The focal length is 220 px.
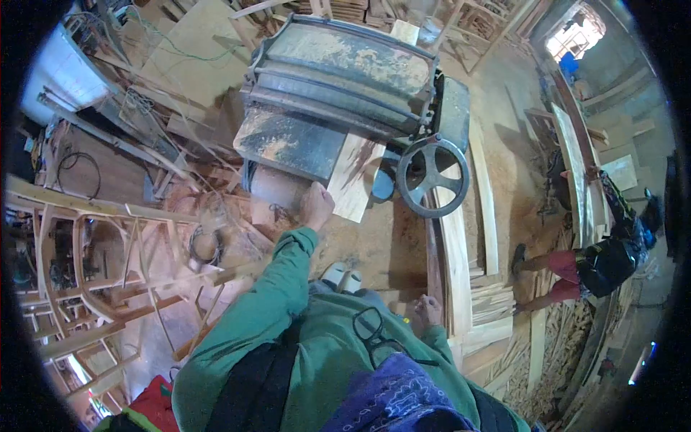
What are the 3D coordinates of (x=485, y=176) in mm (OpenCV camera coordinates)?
(1108, -238, 1442)

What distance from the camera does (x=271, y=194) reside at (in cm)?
102.0

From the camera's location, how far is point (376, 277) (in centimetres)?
134.4

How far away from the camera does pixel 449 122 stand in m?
0.57

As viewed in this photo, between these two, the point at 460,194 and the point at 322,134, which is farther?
the point at 322,134

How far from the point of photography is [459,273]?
1013 millimetres

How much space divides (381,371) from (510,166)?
1.90 m

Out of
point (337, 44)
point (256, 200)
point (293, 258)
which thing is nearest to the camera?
point (293, 258)

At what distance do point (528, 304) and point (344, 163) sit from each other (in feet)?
7.40

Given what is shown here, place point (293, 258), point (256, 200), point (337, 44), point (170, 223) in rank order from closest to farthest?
point (293, 258)
point (337, 44)
point (170, 223)
point (256, 200)

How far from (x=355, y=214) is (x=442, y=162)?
377 millimetres

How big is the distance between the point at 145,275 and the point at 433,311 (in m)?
1.17

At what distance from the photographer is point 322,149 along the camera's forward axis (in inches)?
25.88

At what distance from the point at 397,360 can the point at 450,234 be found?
1038 millimetres

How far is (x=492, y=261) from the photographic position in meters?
1.33

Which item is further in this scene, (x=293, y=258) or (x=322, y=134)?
(x=322, y=134)

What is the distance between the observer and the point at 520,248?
140.8cm

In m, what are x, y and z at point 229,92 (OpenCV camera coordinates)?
(-0.665, -0.673, 1.053)

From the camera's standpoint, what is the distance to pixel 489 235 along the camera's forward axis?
1.34 m

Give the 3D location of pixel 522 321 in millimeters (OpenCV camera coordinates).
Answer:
(1730, 1095, 1376)

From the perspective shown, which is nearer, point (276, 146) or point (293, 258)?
point (293, 258)

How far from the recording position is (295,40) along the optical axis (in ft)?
1.77

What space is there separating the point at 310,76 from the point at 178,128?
0.88 m
